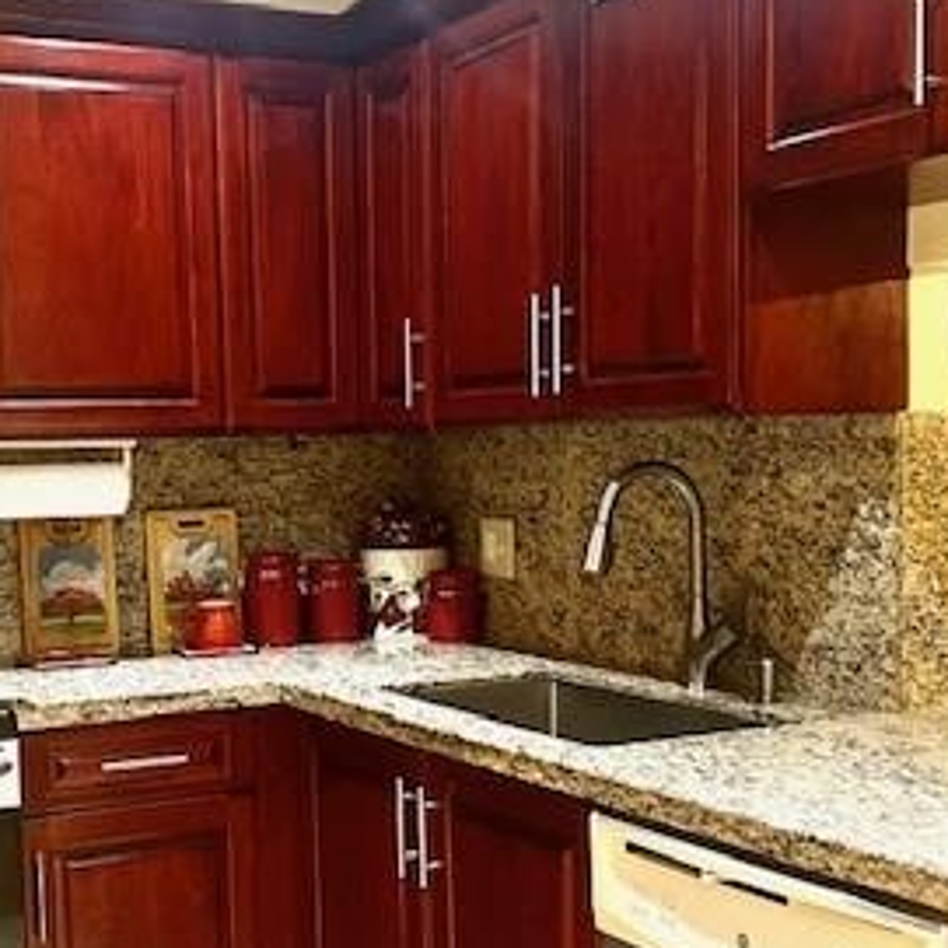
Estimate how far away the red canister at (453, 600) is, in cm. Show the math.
Edge pixels: (453, 566), (453, 644)
Actual size ≈ 16.9 cm
Size in the image = 644 - 566 = 78 px
Focal length ≈ 1570 px
Distance from the camera = focal length × actual size / size in the image = 1570 × 16.9 / 78 = 340.2 cm
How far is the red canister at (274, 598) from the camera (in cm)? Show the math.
Edge pixels: (273, 548), (273, 648)
Actual size ≈ 21.7 cm
Size in the image = 648 - 548 = 100 px
Distance from the camera = focal length × actual size / size in the image = 1570 × 21.7 / 100 = 340.7 cm
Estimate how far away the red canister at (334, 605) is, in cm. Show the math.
Edge pixels: (334, 556), (334, 644)
Actual size ≈ 19.4 cm
Size in the image = 644 - 556 = 88 px
Distance from the camera = focal length × actual size / size in the image = 1570 × 19.4 / 88 = 346.1 cm
